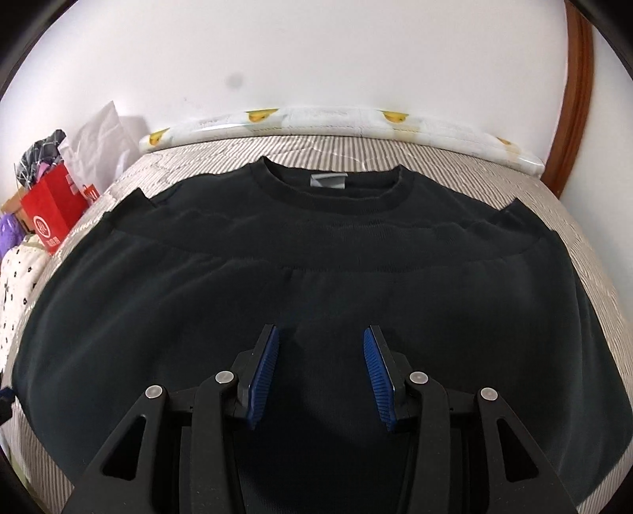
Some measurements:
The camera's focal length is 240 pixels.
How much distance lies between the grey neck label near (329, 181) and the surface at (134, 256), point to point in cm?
Approx. 20.1 centimeters.

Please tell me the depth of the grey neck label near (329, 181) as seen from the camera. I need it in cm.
Approx. 24.9 centimeters.

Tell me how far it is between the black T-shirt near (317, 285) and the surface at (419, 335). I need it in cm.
Approx. 6.9 centimeters.

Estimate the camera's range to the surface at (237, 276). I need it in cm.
Approx. 15.0 centimeters.

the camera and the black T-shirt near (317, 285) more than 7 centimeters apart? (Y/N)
Y.

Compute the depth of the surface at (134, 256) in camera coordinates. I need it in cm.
Approx. 15.7 centimeters.

